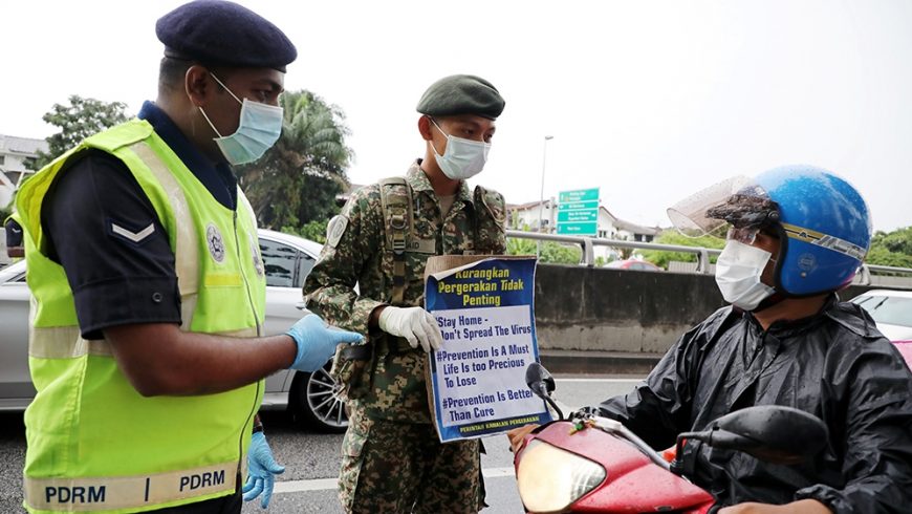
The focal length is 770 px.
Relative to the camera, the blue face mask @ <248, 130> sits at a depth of 158 centimeters.
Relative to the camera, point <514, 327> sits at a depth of 197 centimeters.
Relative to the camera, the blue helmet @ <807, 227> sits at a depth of 157 centimeters.
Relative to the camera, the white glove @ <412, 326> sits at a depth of 180 centimeters.
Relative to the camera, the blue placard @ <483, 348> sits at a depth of 190 centimeters.
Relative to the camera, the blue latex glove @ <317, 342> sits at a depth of 155 centimeters.
